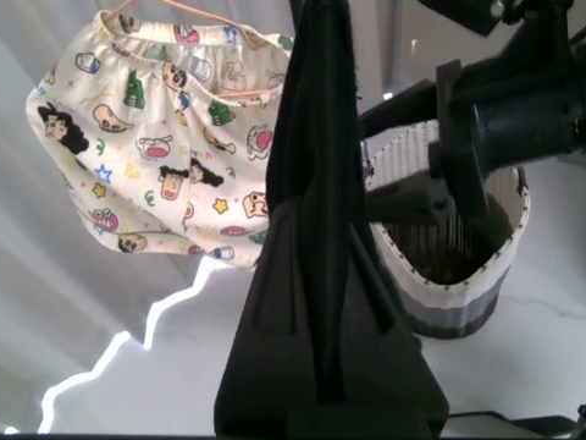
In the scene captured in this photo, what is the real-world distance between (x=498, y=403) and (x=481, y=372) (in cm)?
8.0

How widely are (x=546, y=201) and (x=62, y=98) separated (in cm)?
142.7

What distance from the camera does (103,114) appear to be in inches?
18.98

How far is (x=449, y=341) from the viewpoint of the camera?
1099 millimetres

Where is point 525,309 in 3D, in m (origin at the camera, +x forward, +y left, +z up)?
(1.132, -0.649, -0.252)

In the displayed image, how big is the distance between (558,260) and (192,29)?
48.67 inches

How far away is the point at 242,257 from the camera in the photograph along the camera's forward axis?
2.212ft

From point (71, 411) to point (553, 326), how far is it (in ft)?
4.615

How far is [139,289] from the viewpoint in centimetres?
128.6

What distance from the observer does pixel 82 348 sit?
4.009ft

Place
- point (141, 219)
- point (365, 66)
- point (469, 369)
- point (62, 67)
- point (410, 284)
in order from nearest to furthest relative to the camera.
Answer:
point (62, 67) < point (141, 219) < point (410, 284) < point (469, 369) < point (365, 66)

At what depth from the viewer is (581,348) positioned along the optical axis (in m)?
1.050

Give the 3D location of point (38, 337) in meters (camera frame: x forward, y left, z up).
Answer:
(1.079, 0.724, -0.336)

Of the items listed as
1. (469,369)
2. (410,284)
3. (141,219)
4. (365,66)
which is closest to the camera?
(141,219)

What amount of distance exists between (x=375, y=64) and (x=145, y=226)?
137.5 centimetres

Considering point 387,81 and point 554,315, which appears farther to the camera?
point 387,81

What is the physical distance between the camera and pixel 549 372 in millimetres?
1026

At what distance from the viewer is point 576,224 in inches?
50.47

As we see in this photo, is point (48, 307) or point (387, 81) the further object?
point (387, 81)

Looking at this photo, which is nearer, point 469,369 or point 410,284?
point 410,284

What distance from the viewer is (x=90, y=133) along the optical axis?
1.684 feet

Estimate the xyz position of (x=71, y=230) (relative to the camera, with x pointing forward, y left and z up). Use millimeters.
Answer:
(1000, 578, -27)

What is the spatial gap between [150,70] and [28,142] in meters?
0.550
